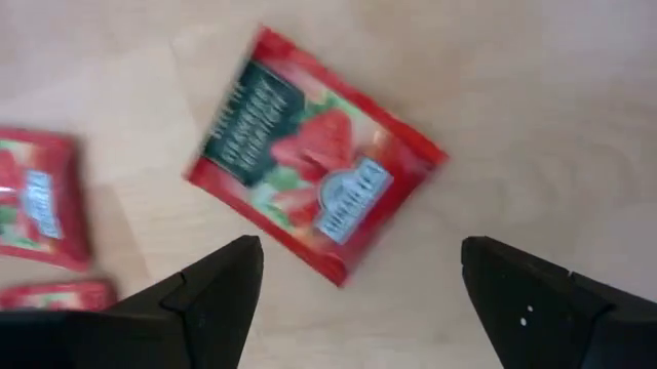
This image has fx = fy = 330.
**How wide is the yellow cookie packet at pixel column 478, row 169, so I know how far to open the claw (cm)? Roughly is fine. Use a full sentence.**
I can't find the yellow cookie packet in this picture.

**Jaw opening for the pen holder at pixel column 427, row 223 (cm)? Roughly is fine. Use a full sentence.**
I can't see the pen holder here.

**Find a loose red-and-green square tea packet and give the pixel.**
column 315, row 192

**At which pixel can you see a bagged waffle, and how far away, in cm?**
I can't spot any bagged waffle.

